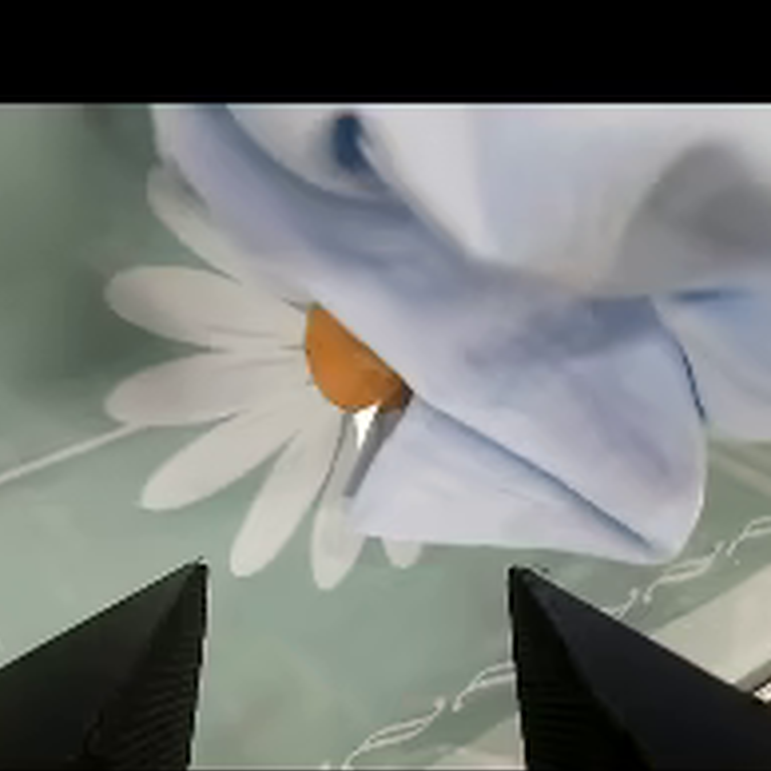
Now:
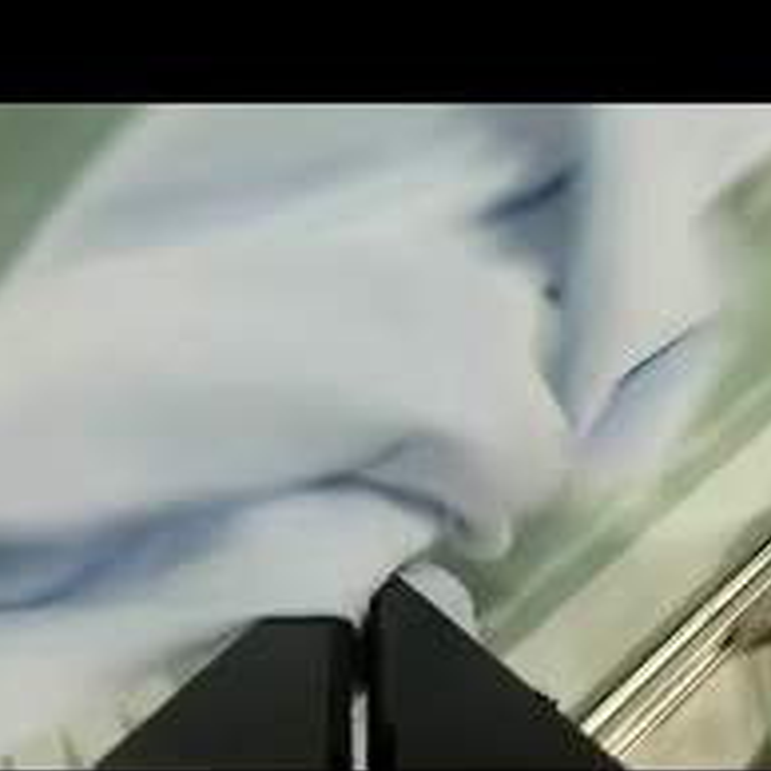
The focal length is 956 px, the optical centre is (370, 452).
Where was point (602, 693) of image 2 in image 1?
out of view
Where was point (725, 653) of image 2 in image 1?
out of view
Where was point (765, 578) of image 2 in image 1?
out of view
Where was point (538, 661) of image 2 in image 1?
[754, 610]
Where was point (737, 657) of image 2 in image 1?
out of view
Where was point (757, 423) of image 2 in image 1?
out of view
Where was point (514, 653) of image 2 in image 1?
[738, 593]
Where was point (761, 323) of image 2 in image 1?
out of view
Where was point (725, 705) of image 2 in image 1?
out of view
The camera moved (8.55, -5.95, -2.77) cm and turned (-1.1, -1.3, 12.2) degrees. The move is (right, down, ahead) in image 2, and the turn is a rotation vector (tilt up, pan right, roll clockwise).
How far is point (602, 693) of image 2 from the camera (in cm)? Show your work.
In image 1: out of view, so can't triangulate
Depth: about 38.3 cm
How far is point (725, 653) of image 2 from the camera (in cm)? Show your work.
In image 1: out of view, so can't triangulate
Depth: about 41.5 cm
